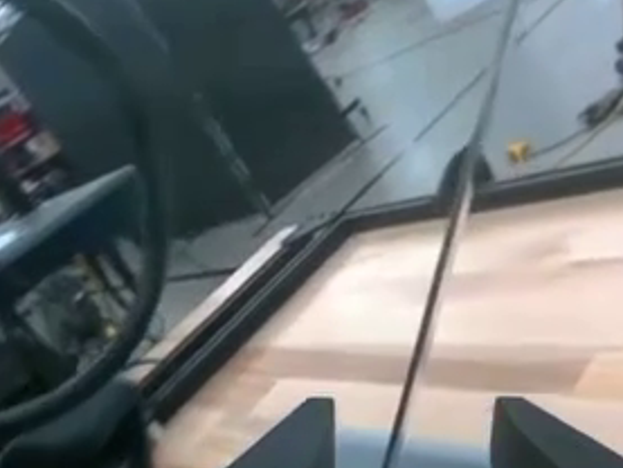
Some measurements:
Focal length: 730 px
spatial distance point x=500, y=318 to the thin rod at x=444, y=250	153 mm
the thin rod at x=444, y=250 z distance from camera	640 mm
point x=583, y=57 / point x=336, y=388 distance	3500 mm
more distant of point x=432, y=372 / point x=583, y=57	Point x=583, y=57
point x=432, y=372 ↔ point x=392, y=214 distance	301 mm
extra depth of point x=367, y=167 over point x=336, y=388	3465 mm
